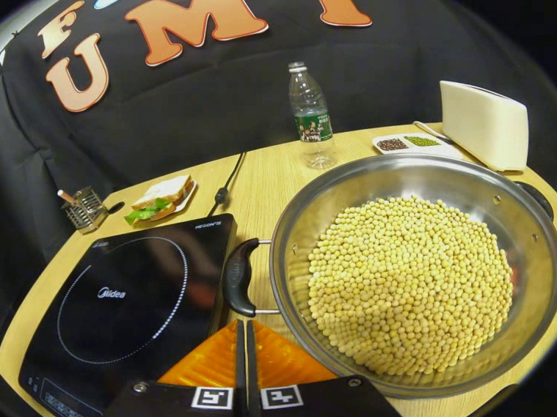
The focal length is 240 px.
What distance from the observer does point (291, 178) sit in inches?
17.14

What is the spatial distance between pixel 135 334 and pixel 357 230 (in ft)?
0.827

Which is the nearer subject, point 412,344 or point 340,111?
point 412,344

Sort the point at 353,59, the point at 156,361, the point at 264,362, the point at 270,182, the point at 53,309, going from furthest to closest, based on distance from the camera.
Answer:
the point at 353,59 → the point at 270,182 → the point at 53,309 → the point at 156,361 → the point at 264,362

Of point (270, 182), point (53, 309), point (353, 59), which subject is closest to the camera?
point (53, 309)

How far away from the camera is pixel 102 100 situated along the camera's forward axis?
1.598 feet

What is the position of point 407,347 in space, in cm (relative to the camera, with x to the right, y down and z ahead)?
(10.6, 11.5, 12.9)

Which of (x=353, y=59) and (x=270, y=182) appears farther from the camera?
(x=353, y=59)

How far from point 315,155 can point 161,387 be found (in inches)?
16.85

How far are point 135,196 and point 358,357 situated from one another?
2.049ft

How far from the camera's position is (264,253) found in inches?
11.20

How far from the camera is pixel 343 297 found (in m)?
0.184

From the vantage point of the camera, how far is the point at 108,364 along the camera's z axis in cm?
11.8

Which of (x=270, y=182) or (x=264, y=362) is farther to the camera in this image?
(x=270, y=182)

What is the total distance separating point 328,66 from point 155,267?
2.182ft

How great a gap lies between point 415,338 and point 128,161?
82.2cm

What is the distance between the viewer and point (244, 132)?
0.643 m

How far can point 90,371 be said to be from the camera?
107 millimetres

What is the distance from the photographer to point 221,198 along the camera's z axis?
0.381 meters

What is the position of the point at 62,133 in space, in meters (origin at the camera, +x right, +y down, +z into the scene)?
(-0.692, -0.307, 0.490)

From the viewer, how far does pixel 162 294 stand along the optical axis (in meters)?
0.189

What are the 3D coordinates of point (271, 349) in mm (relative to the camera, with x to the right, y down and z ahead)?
(-1, 85, 106)

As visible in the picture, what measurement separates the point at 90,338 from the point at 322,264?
0.254 meters
